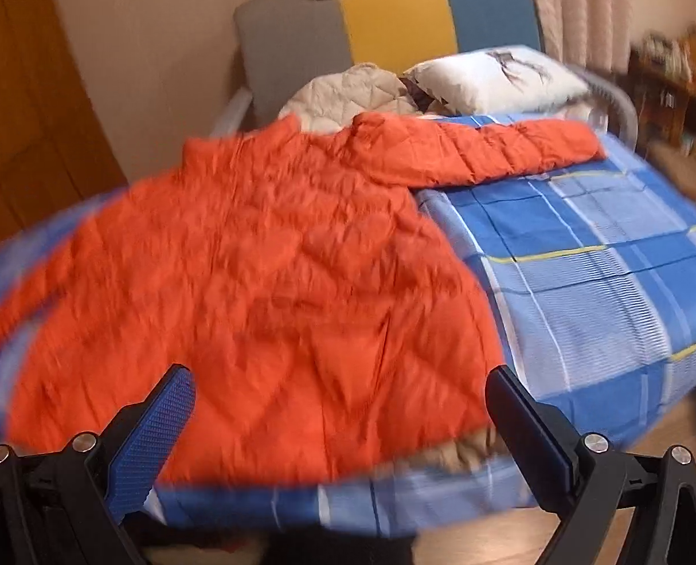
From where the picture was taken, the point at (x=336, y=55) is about 101.3 cm away.
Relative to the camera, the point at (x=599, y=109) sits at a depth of 81.1 cm.
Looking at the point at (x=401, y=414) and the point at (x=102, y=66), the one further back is the point at (x=102, y=66).
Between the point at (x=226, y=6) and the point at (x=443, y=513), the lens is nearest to the point at (x=443, y=513).
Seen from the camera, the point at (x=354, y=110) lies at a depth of 94.3 cm.
